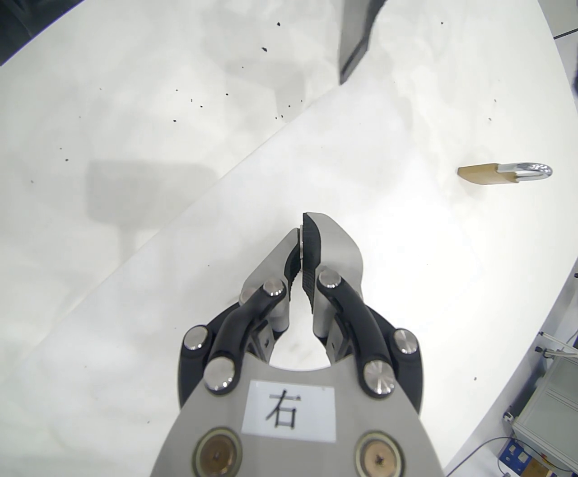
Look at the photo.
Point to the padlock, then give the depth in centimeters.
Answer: (485, 174), 18.9 centimetres
